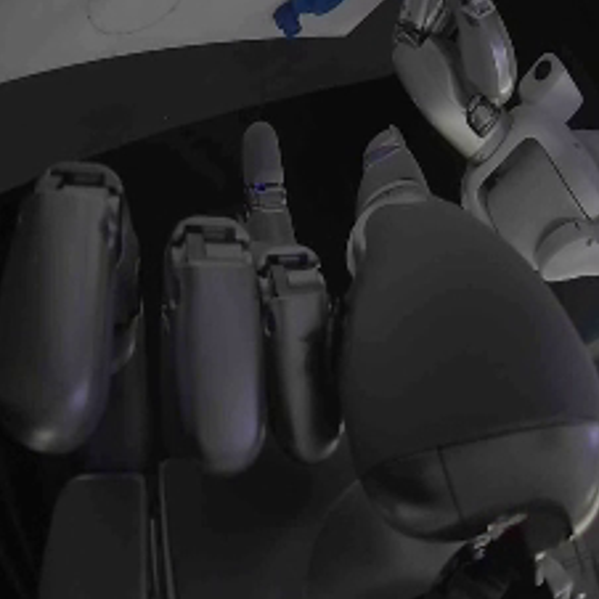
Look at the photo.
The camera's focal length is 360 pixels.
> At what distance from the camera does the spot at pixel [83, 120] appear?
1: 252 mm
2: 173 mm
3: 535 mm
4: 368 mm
1: 252 mm
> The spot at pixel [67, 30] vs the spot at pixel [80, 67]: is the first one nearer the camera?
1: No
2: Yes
2: Yes
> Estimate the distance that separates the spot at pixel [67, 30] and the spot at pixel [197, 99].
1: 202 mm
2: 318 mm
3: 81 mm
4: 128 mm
1: 202 mm
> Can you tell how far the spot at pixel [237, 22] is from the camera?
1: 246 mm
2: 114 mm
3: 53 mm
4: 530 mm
1: 246 mm
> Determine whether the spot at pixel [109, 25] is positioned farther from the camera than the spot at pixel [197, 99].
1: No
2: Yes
1: No
